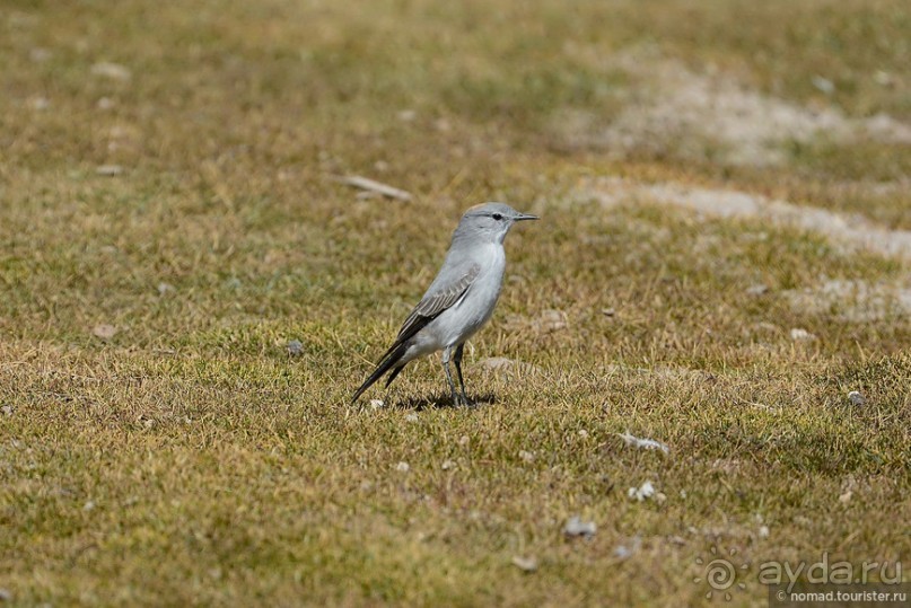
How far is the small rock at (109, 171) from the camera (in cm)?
1564.8
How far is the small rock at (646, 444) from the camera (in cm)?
859.4
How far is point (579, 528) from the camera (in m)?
7.293
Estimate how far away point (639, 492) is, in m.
7.887
